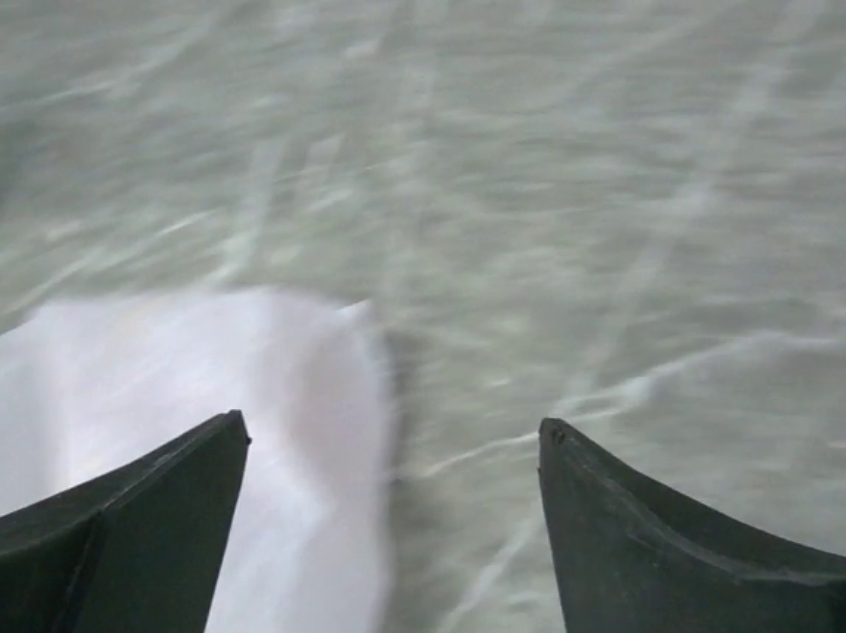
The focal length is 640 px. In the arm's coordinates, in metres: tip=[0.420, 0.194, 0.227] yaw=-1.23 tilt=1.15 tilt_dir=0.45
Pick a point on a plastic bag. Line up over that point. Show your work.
Plastic bag: at (86, 386)
Going straight down, the gripper lands at: (498, 486)
Gap right in the image ≈ -0.165 m
Gap up in the image ≈ 0.037 m
Image right, in the arm's axes = (cos(yaw), sin(yaw)) = (cos(-1.23), sin(-1.23)) = (0.334, -0.942)
Image up, in the arm's axes = (-sin(yaw), cos(yaw)) = (0.942, 0.334)
Move = gap right · image right + gap up · image up = -0.165 · (0.334, -0.942) + 0.037 · (0.942, 0.334) = (-0.020, 0.168) m
Goal = tip + move = (0.420, 0.194) + (-0.020, 0.168) = (0.400, 0.362) m
Length of the move = √((-0.020)² + 0.168²) = 0.169 m
Lined up to begin with (within 0.02 m)? 0.169 ≥ 0.02, so no
